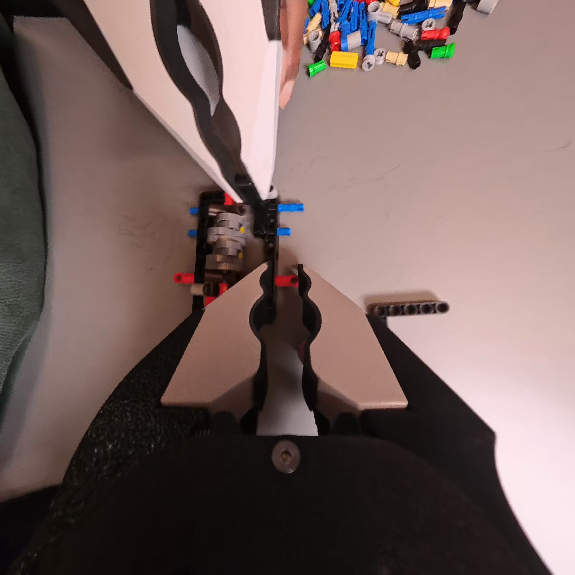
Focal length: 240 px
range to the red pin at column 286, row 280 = 6.0 inches.
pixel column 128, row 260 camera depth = 7.5 inches.
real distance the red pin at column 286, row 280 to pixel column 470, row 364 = 4.5 inches.
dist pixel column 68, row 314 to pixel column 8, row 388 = 3.6 inches.
